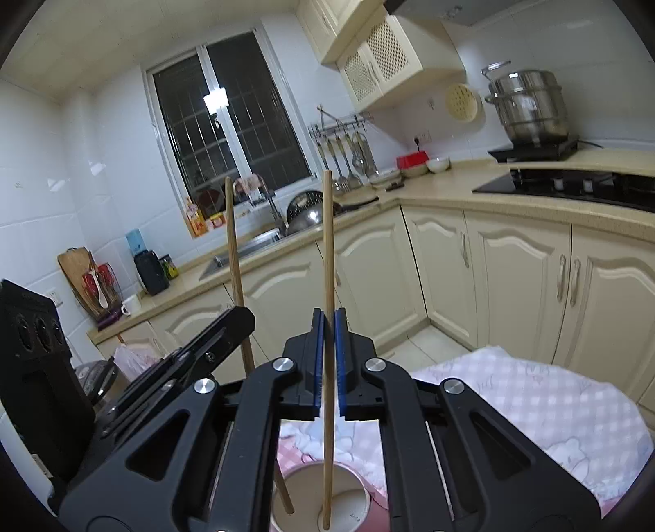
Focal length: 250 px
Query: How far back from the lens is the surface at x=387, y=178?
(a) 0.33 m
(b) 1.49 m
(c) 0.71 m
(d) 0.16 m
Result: b
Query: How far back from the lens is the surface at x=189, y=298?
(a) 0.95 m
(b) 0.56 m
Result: a
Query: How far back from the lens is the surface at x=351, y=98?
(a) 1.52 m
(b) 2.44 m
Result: a
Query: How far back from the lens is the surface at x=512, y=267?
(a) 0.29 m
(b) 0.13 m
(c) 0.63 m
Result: c
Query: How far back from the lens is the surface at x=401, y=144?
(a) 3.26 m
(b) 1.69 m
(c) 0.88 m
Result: b
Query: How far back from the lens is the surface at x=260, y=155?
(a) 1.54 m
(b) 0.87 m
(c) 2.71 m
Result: a
